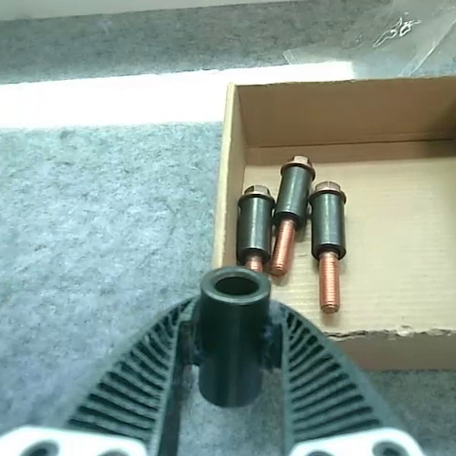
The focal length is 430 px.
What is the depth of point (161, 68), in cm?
35.5
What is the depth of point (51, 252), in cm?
24.6
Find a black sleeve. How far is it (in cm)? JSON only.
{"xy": [231, 366], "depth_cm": 11.3}
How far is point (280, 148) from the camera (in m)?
0.29
